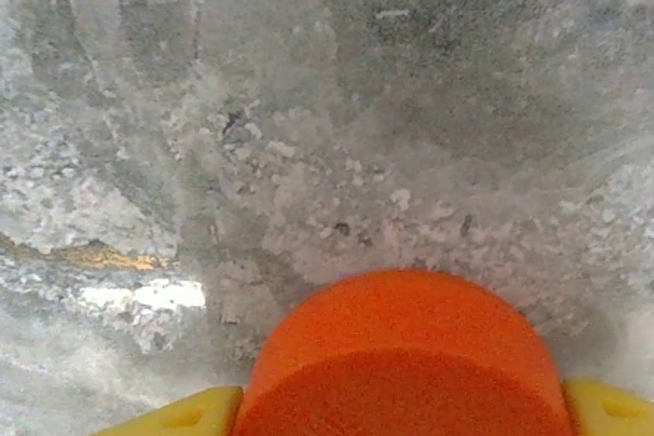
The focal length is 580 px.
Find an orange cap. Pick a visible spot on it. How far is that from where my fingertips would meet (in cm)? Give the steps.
Where the fingertips would meet: at (401, 417), depth ≈ 9.3 cm
Orange cap: at (403, 423), depth ≈ 7.8 cm
Forward = object depth - fingertip depth = 7.8 - 9.3 = -1.5 cm
Right of the fingertips ≈ 0.0 cm
Down from the fingertips ≈ -0.5 cm
Distance = √(forward² + right² + down²) = √((-1.5)² + 0.0² + (-0.5)²) = 1.6 cm
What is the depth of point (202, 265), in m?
0.091
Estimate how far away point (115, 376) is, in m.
0.101
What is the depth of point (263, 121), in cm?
8.1
